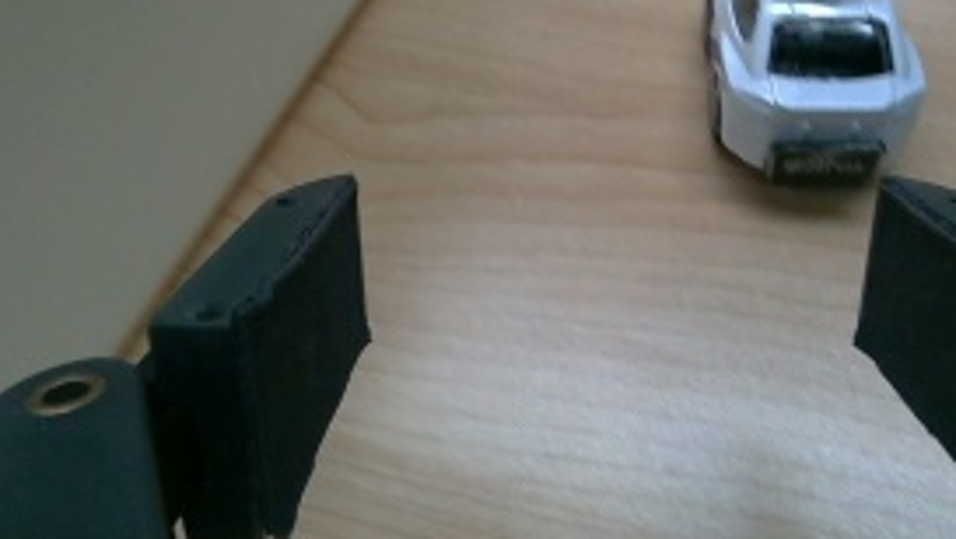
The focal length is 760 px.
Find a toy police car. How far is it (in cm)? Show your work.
Pixel: (814, 61)
Endpoints: (712, 64), (919, 64)
Span in the image = 919 − 712 = 207 px
Actual span ≈ 4.0 cm
Distance from the camera = focal length × actual span / span in the image = 760 × 4.0 / 207 = 14.7 cm
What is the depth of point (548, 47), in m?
0.20
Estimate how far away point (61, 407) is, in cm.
6.3
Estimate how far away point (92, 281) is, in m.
0.14
